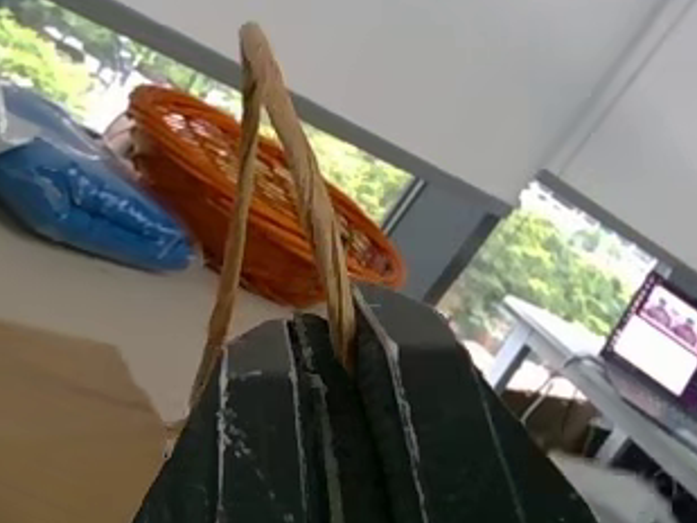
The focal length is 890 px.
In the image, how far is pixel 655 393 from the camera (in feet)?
5.36

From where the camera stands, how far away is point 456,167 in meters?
1.44

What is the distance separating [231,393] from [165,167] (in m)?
0.58

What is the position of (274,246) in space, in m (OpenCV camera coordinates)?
(-0.053, -0.010, 0.624)

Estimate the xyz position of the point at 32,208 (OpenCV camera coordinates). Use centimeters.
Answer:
(-18.1, -3.1, 49.4)

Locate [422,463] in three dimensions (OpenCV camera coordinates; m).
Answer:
(0.005, 0.014, 0.065)

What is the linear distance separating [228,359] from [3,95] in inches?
18.41

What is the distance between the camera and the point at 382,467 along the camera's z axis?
67 mm

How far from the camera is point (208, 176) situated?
604 millimetres

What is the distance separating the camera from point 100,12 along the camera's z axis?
841mm

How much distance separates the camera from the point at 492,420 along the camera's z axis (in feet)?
0.23

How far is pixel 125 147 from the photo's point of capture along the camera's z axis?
0.66 meters

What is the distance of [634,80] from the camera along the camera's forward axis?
64.09 inches

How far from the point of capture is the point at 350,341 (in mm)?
82
